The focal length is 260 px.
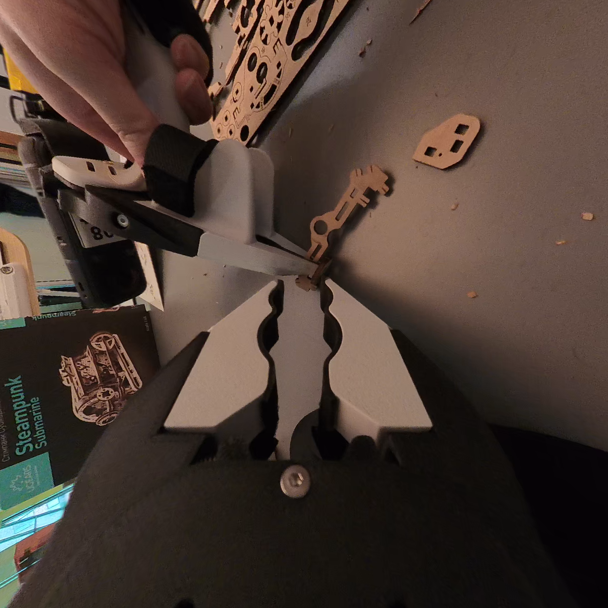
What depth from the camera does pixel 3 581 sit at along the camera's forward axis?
10.055 ft

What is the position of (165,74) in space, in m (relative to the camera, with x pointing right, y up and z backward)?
(-0.068, 0.112, -0.125)

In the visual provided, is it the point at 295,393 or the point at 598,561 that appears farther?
the point at 295,393

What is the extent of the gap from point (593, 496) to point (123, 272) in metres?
0.276

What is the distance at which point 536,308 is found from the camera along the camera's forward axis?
0.092 metres

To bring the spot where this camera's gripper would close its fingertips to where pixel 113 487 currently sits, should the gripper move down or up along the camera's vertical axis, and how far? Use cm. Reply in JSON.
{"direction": "down", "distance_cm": 5.3}

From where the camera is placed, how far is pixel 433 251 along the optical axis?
0.371 feet

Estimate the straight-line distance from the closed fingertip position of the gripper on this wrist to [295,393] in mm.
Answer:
87

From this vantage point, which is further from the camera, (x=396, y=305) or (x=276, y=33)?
(x=276, y=33)

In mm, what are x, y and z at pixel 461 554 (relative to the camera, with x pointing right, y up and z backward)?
(26, -41, -41)

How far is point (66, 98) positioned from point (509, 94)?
0.187m

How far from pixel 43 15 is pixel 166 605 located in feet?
0.534

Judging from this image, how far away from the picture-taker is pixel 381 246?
0.129 metres

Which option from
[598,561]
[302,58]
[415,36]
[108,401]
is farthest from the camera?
[108,401]

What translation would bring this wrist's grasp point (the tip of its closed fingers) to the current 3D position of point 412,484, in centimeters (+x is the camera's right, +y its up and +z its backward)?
(2.2, -4.9, 10.3)

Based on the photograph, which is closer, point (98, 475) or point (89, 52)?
point (98, 475)

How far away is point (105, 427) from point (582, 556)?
43.6cm

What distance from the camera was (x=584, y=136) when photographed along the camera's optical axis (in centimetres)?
7.9

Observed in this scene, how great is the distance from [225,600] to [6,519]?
5.745 metres

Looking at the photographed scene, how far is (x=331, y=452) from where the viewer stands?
14.5 cm

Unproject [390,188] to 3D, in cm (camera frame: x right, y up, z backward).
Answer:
(4.1, 5.5, -12.2)

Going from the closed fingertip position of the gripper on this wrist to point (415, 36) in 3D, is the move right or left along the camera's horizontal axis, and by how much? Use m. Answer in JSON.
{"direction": "right", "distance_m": 0.047}

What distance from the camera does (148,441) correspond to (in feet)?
0.200

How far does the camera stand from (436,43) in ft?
0.335

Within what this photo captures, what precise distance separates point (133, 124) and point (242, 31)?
0.121 meters

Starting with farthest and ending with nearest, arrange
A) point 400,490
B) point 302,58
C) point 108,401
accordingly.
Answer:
point 108,401 → point 302,58 → point 400,490

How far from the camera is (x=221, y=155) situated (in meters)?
0.125
